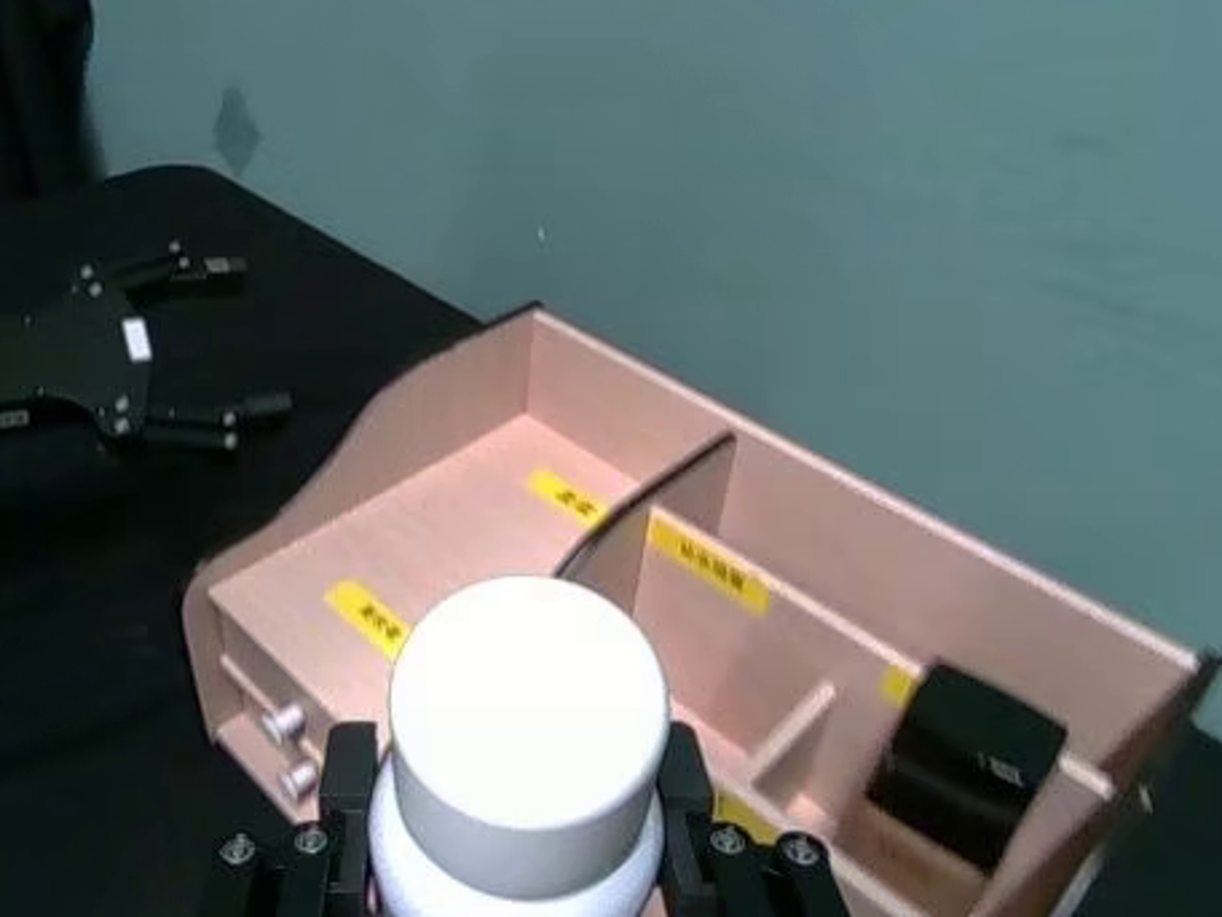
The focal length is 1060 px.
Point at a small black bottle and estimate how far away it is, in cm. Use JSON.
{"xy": [966, 765], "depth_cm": 26.9}
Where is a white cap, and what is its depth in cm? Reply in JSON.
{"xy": [521, 711], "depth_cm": 12.6}
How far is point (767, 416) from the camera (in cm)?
57.5
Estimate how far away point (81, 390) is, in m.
0.41
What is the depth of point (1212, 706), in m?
0.46
